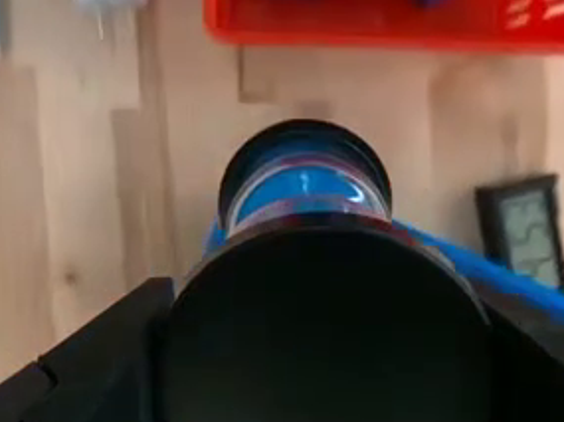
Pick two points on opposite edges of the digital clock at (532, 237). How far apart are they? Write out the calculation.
Actual size ≈ 3.5 cm
Endpoints: (483, 245), (559, 233)
Apparent size = √((559 − 483)² + (245 − 233)²) = 77 px
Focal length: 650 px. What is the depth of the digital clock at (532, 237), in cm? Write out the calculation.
Distance = focal length × actual size / apparent size = 650 × 3.5 / 77 = 29.5 cm
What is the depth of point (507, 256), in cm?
29.5
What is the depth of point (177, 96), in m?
0.288
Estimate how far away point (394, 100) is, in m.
0.299
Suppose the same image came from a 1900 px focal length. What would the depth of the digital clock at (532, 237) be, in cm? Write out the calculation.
Distance = focal length × actual size / apparent size = 1900 × 3.5 / 77 = 86.4 cm
